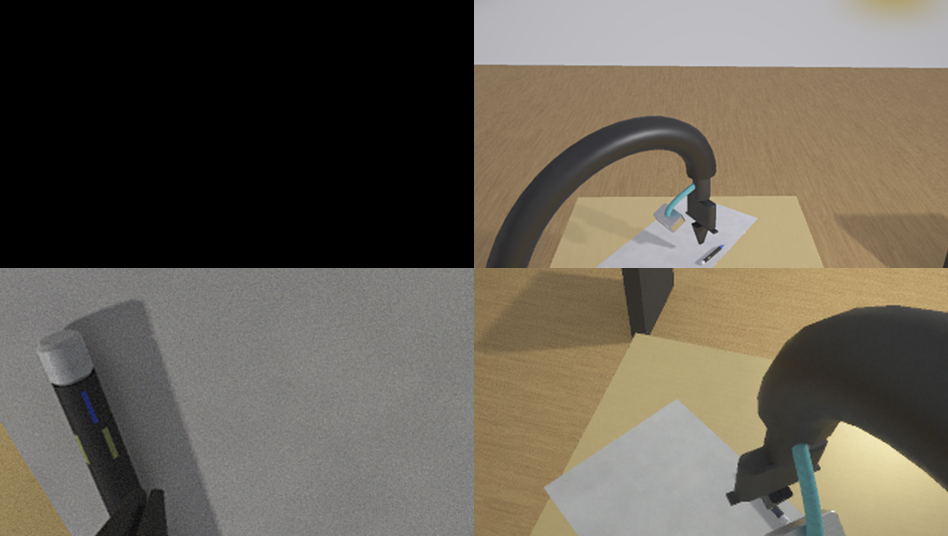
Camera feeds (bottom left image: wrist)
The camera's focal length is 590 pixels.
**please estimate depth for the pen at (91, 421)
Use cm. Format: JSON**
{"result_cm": 13.6}

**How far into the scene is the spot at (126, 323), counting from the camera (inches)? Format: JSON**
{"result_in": 5.3}

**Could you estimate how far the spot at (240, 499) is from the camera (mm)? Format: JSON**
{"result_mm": 158}

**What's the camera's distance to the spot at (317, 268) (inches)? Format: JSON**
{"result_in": 5.0}

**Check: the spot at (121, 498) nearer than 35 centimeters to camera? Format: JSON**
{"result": true}

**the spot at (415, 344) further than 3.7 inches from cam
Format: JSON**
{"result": true}

